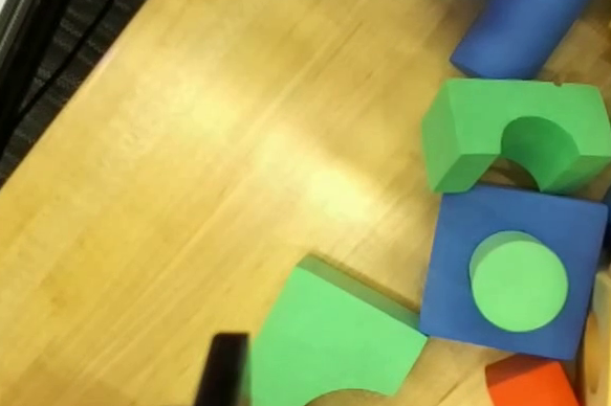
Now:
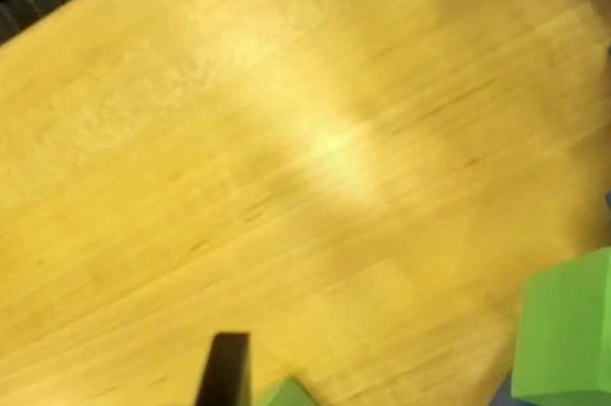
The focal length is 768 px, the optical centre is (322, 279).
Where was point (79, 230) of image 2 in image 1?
[144, 212]
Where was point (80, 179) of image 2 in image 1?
[134, 179]
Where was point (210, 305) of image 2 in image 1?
[241, 228]
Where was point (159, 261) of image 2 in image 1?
[201, 212]
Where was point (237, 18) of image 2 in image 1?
[197, 42]
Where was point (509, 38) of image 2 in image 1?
out of view
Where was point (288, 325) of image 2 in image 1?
[295, 222]
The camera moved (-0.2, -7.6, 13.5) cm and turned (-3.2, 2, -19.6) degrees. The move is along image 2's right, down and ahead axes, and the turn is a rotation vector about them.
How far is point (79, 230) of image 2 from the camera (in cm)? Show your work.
Same point in image 1: (144, 212)
Lens distortion: small
Without the rotation = (144, 212) rotated by (3.2, -2, 19.6) degrees = (155, 107)
Shift in y = 107 - 230 = -123 px
Pixels from centre = 107 - 279 = -172 px
Depth = (focal length × move down - pixels from centre × move ahead) / shift = (768 × (-7.6) - (-172) × 13.5) / (-123) = (-5836.8 - (-2322)) / (-123) = -3514.8 / (-123) = 28.6 cm
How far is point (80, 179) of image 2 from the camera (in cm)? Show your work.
Same point in image 1: (134, 179)
Lens distortion: small
Without the rotation = (134, 179) rotated by (3.2, -2, 19.6) degrees = (156, 72)
Shift in y = 72 - 179 = -107 px
Pixels from centre = 72 - 279 = -207 px
Depth = (focal length × move down - pixels from centre × move ahead) / shift = (768 × (-7.6) - (-207) × 13.5) / (-107) = (-5836.8 - (-2794.5)) / (-107) = -3042.3 / (-107) = 28.4 cm
